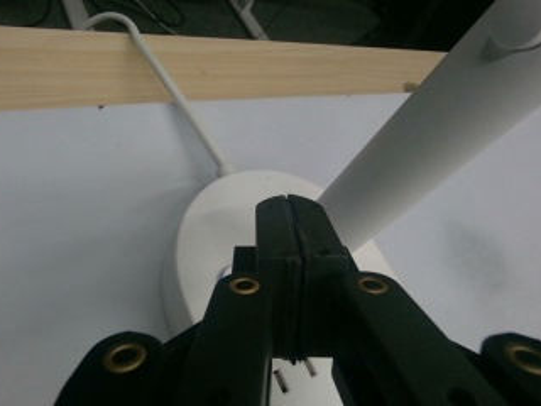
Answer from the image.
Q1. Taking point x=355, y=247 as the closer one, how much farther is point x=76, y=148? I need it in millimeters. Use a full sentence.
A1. The additional distance from the camera to point x=76, y=148, beyond point x=355, y=247, is 69mm.

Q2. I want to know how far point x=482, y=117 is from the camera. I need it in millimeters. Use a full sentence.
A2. The z-distance from the camera to point x=482, y=117 is 79mm.

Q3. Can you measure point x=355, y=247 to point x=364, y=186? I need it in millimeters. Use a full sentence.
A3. From point x=355, y=247 to point x=364, y=186 it is 17mm.

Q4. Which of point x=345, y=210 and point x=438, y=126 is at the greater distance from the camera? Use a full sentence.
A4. In this photo, of point x=345, y=210 and point x=438, y=126, the more distant one is point x=345, y=210.

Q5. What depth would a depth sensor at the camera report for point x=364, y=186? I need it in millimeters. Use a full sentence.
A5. The image puts point x=364, y=186 at a depth of 105mm.

